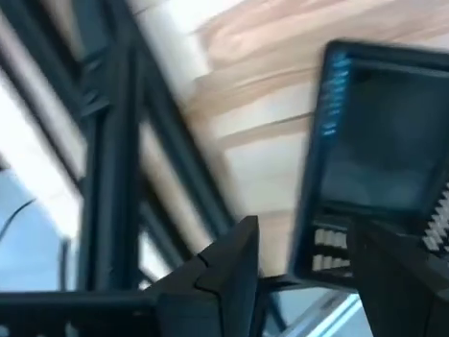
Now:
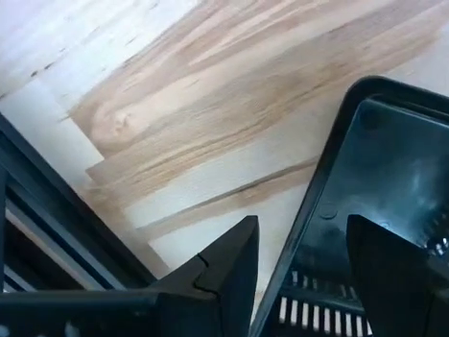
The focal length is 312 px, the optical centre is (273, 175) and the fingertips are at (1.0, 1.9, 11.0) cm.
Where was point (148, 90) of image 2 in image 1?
[264, 20]
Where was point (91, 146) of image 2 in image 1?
[205, 59]
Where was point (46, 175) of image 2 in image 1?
[165, 80]
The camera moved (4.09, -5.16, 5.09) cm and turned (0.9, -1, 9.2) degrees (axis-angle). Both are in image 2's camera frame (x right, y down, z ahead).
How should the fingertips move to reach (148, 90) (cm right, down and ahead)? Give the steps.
Match in image 1: (264, 20)
Lens distortion: small
Without the rotation = (264, 20) rotated by (-0.9, 1, -9.2) degrees = (245, 29)
Shift in x = 245 − 148 = 97 px
Pixels from centre = 245 − 273 = -28 px
Depth = (focal length × move right − pixels from centre × move ahead) ÷ shift = (312 × 4.09 − (-28) × 5.09) ÷ 97 = (1276.08 − (-142.52)) ÷ 97 = 1418.6 ÷ 97 = 14.6 cm
Right of the camera = (x − centre x) × depth ÷ focal length = (148 − 273) × 14.6 ÷ 312 = -5.8 cm
Down from the camera = (y − centre y) × depth ÷ focal length = (90 − 175) × 14.6 ÷ 312 = -4.0 cm
Offset = (right, down, depth) − fingertips = (-5.8, -4.0, 14.6) − (1.0, 1.9, 11.0) = (-6.8, -5.9, 3.6) cm
Is that point where the fingertips would close? no
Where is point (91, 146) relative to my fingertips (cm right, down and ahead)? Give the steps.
Match in image 1: (205, 59)
Lens distortion: small
Without the rotation = (205, 59) rotated by (-0.9, 1, -9.2) degrees = (194, 77)
Shift in x = 194 − 91 = 103 px
Pixels from centre = 194 − 273 = -79 px
Depth = (focal length × move right − pixels from centre × move ahead) ÷ shift = (312 × 4.09 − (-79) × 5.09) ÷ 103 = (1276.08 − (-402.11)) ÷ 103 = 1678.19 ÷ 103 = 16.3 cm
Right of the camera = (x − centre x) × depth ÷ focal length = (91 − 273) × 16.3 ÷ 312 = -9.5 cm
Down from the camera = (y − centre y) × depth ÷ focal length = (146 − 175) × 16.3 ÷ 312 = -1.5 cm
Offset = (right, down, depth) − fingertips = (-9.5, -1.5, 16.3) − (1.0, 1.9, 11.0) = (-10.5, -3.4, 5.3) cm
Is that point where the fingertips would close? no
